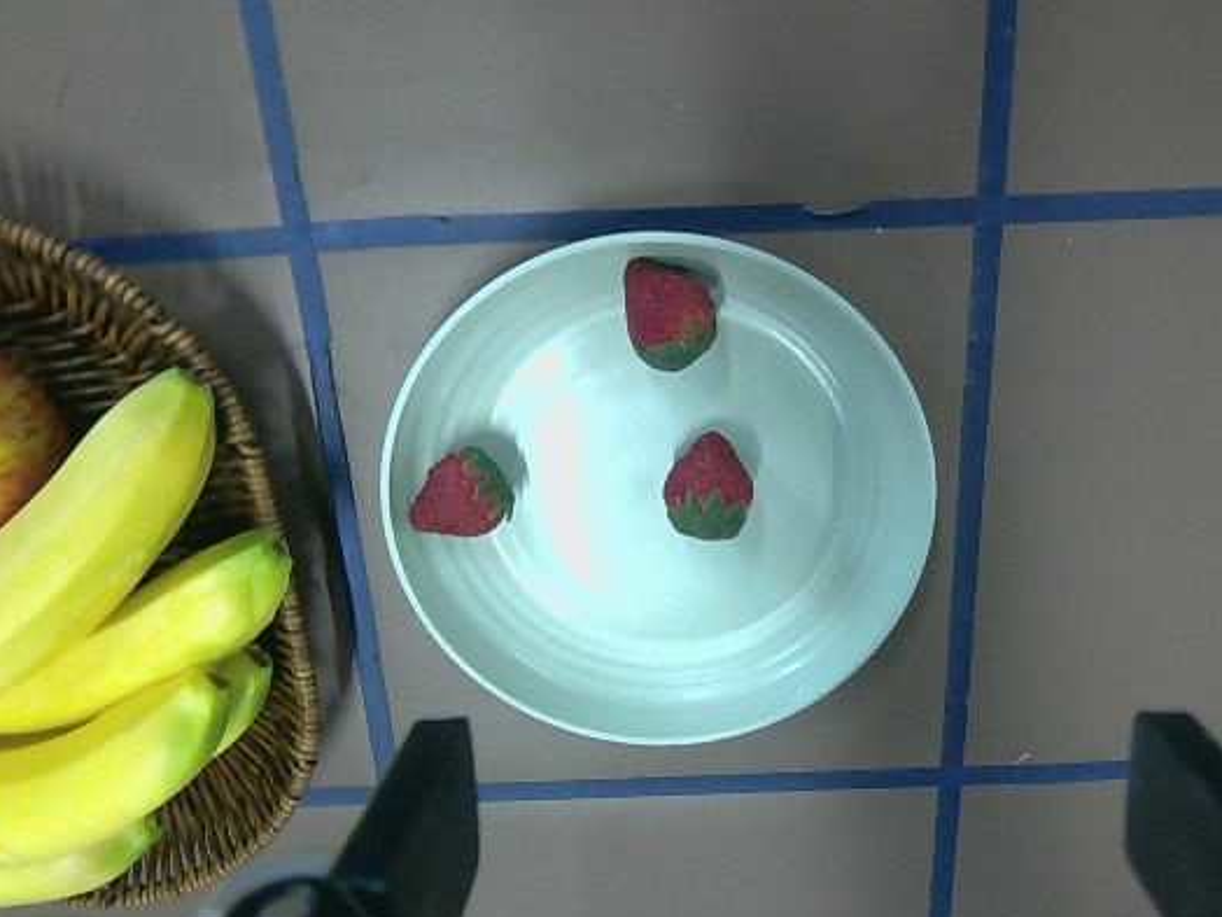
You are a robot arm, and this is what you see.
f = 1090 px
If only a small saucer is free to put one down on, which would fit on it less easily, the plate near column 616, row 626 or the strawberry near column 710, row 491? the plate
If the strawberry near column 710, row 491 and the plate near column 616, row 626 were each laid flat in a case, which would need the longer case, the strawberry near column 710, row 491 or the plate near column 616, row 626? the plate
